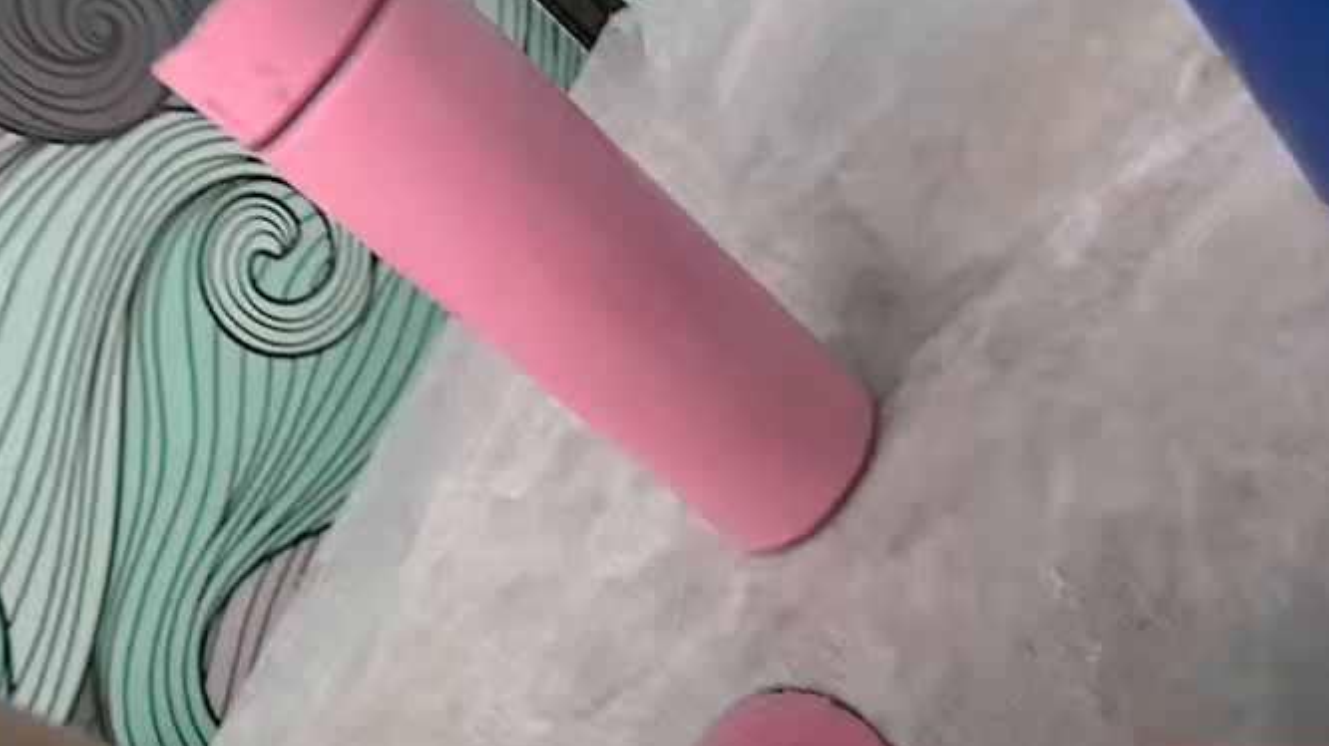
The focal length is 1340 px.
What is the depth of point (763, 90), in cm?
64.2
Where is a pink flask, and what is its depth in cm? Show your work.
Pixel: (342, 60)
Opposite edges: (465, 321), (610, 141)
Apparent span = √((610 − 465)² + (321 − 141)²) = 231 px
Actual span ≈ 6.1 cm
Distance = focal length × actual span / apparent span = 1340 × 6.1 / 231 = 35.4 cm
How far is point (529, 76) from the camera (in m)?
0.36
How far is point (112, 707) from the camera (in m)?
0.73
